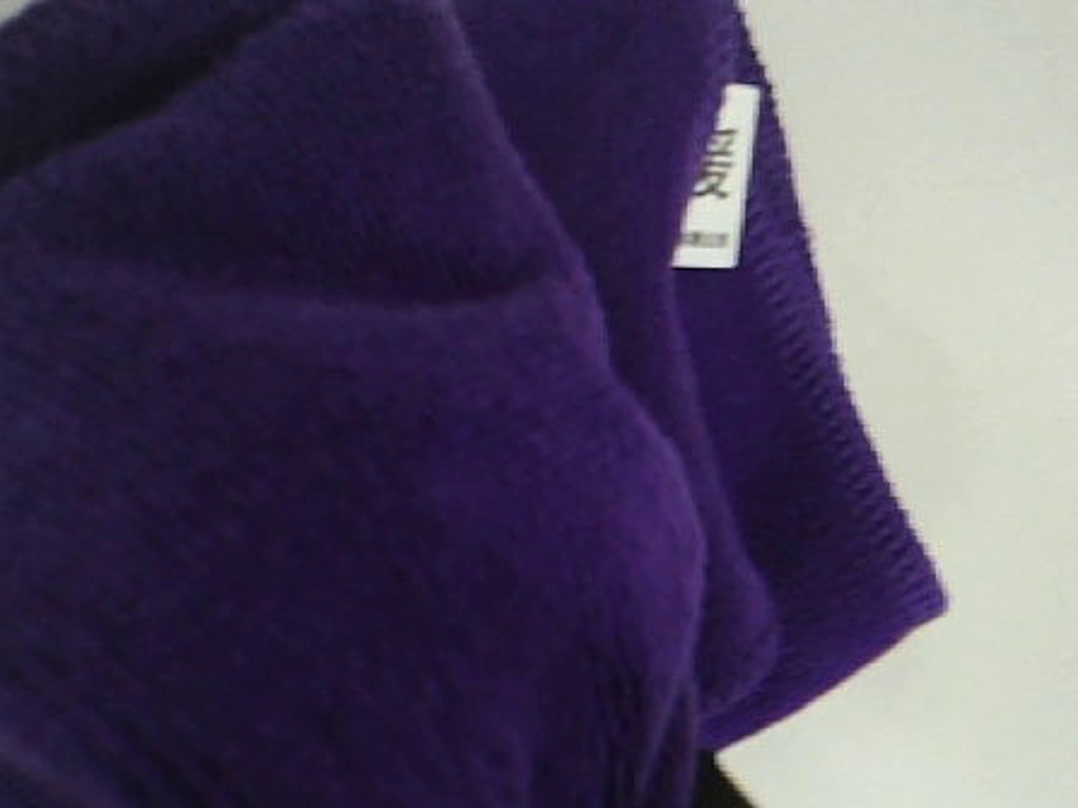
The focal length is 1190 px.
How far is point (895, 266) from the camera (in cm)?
20.1
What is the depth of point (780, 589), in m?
0.186
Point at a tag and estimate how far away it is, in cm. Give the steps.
Pixel: (722, 174)
Opposite edges: (705, 268), (751, 83)
Apparent span = sqrt((751 - 705)**2 + (268 - 83)**2) = 191 px
Actual span ~ 2.9 cm
Depth = focal length * actual span / apparent span = 1190 * 2.9 / 191 = 18.1 cm
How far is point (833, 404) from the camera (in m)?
0.186
